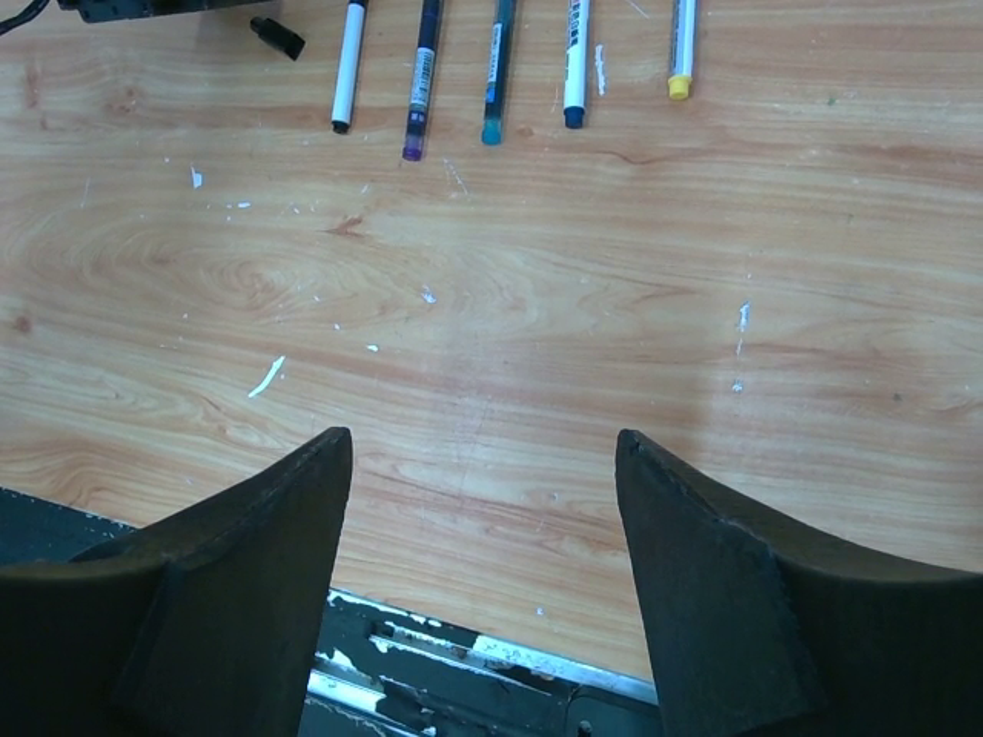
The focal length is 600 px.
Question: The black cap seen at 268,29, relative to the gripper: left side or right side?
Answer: left

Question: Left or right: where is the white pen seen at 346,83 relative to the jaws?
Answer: left

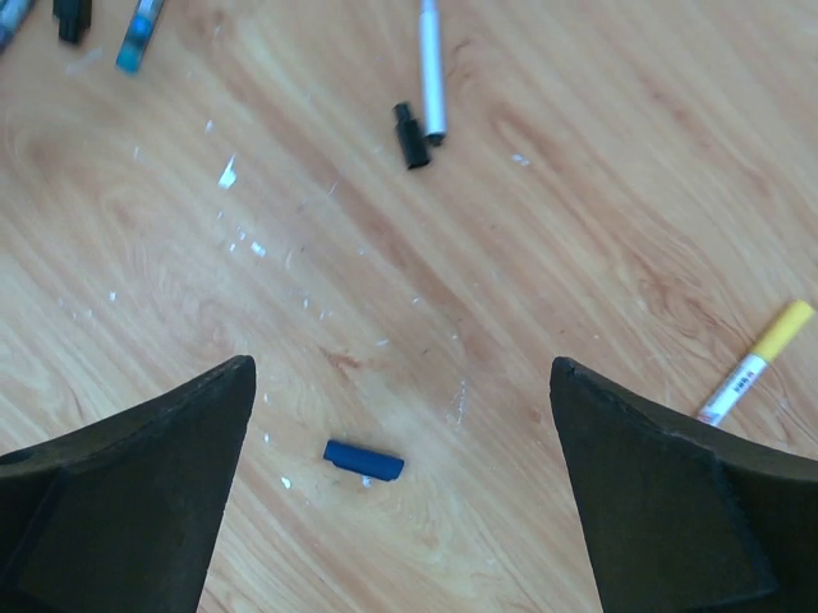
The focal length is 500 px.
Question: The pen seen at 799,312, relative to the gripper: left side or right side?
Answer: right

